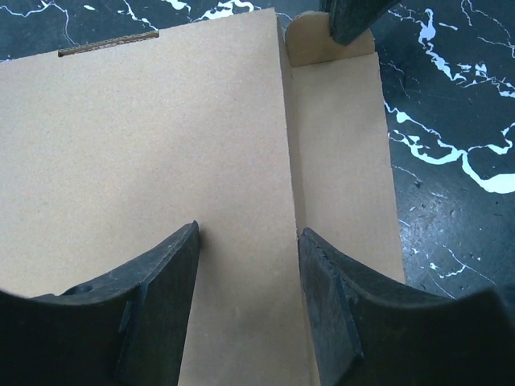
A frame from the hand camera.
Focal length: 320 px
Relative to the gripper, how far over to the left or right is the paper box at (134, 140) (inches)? 2.3 in to the left, more or less.
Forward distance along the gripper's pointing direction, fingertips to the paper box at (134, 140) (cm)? About 4.2 cm.
